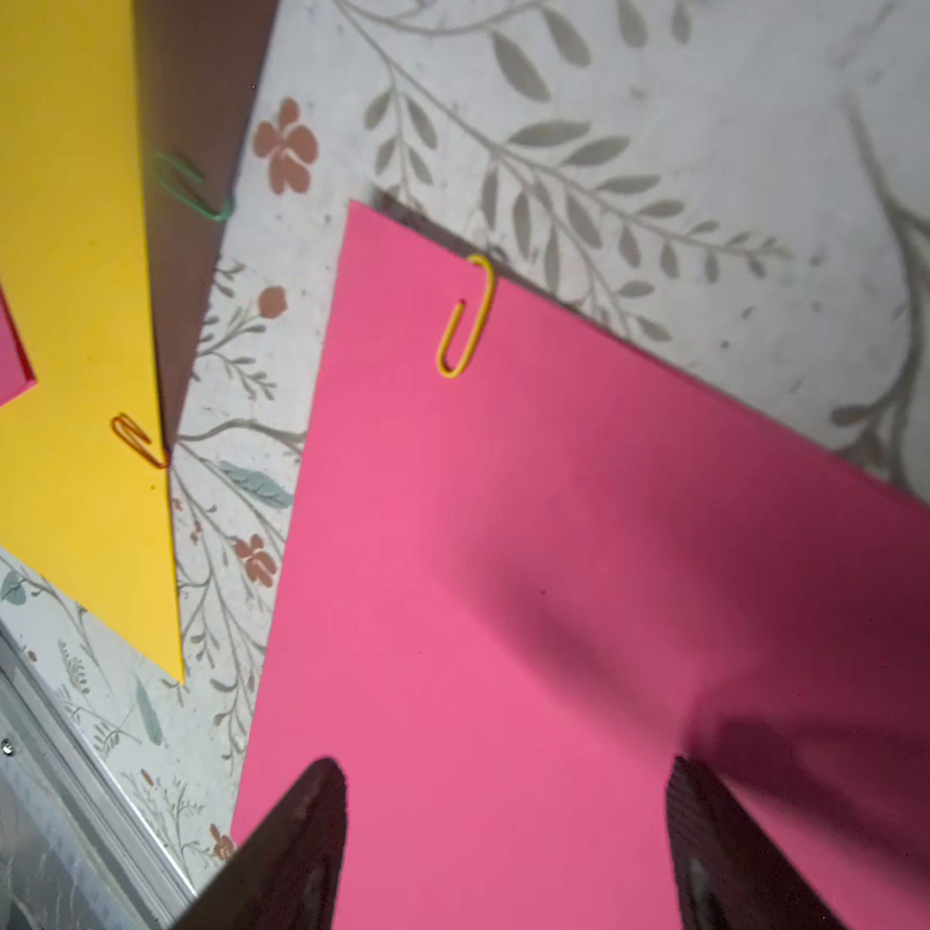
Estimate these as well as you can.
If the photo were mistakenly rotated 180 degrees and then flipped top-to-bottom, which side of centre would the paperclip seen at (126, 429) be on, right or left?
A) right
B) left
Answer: A) right
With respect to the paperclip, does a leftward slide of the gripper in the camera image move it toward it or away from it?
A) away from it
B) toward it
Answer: B) toward it
